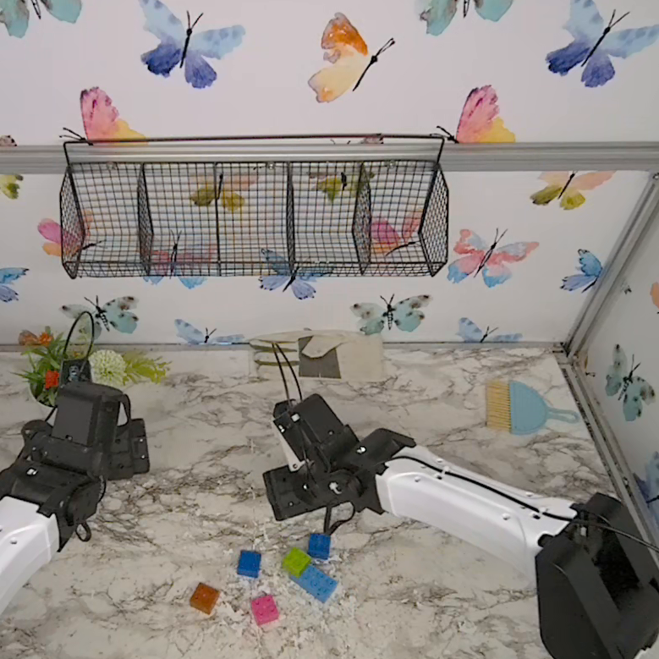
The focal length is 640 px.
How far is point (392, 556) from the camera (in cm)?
96.1
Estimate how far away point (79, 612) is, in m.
0.909
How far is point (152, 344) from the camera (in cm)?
127.1
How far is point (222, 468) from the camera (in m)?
1.061
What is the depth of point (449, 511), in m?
0.577
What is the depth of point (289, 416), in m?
0.727
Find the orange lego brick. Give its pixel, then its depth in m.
(205, 597), 0.900 m
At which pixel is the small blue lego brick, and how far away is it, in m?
(248, 563), 0.933 m
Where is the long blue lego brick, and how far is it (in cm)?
(315, 581), 92.1 cm
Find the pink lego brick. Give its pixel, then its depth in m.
(264, 607), 0.889 m
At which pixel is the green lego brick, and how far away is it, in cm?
(296, 561), 91.8 cm
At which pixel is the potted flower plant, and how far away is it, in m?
(46, 353), 0.983 m
